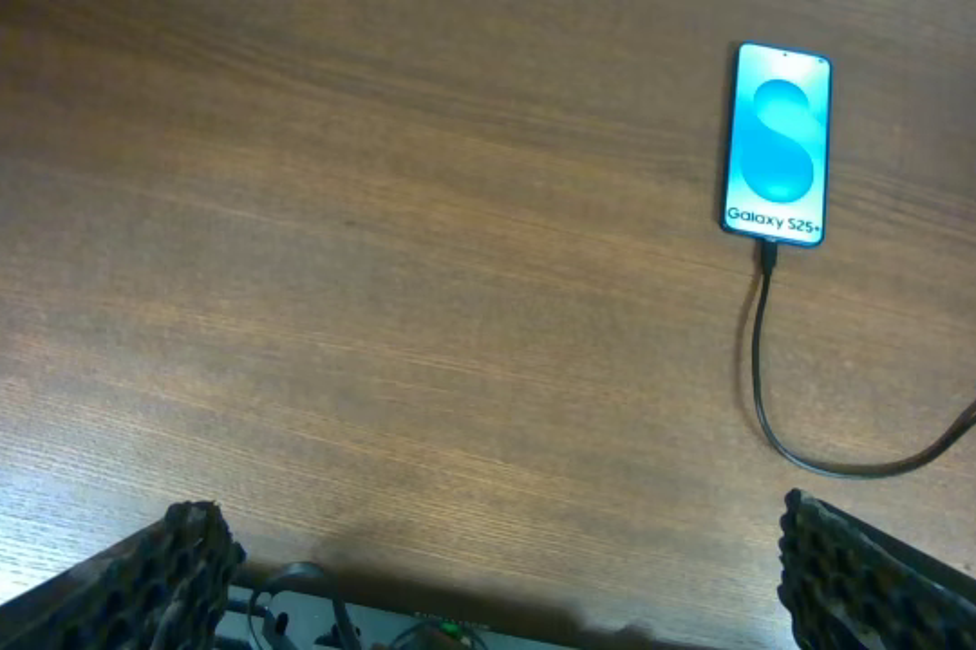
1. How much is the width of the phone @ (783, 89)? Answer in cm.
7.2
